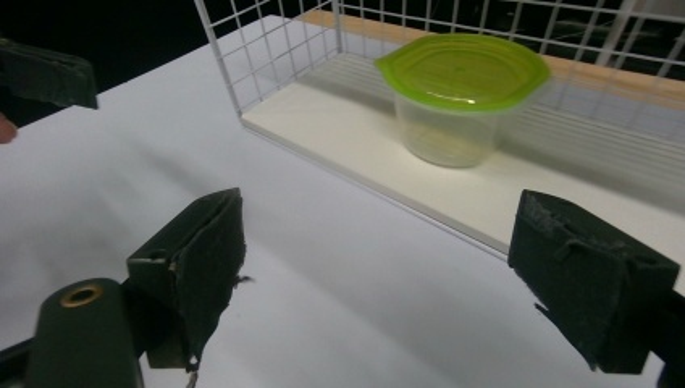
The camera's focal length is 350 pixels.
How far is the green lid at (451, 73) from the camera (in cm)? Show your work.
Real span ≈ 10.4 cm
Opposite edges: (383, 73), (548, 73)
Span in pixels = 548 - 383 = 165 px
Distance from the camera = focal length · real span / span in pixels = 350 · 10.4 / 165 = 22.1 cm
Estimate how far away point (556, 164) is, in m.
0.251
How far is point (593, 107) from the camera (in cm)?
30.7
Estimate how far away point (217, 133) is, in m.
0.345
